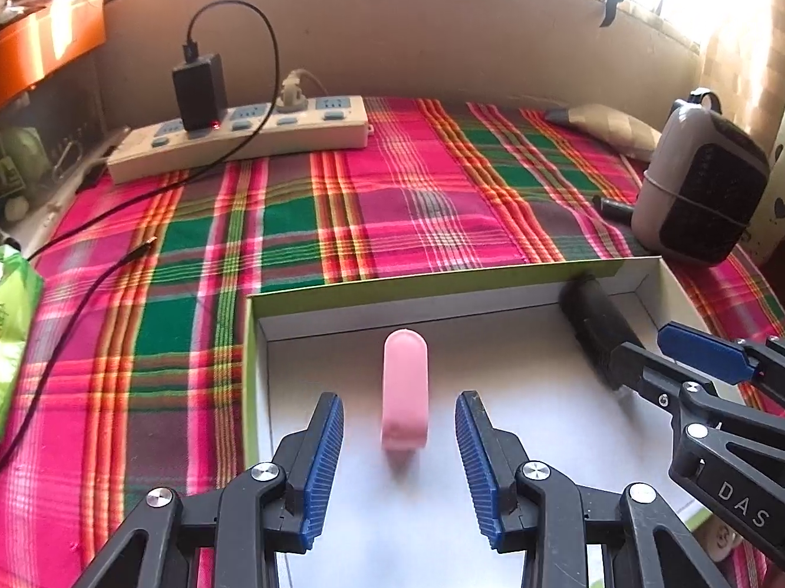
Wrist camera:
farthest of the pink clip and the black charger: the black charger
the pink clip grasp width: 1.8 cm
the white power strip depth estimate: 26.5 cm
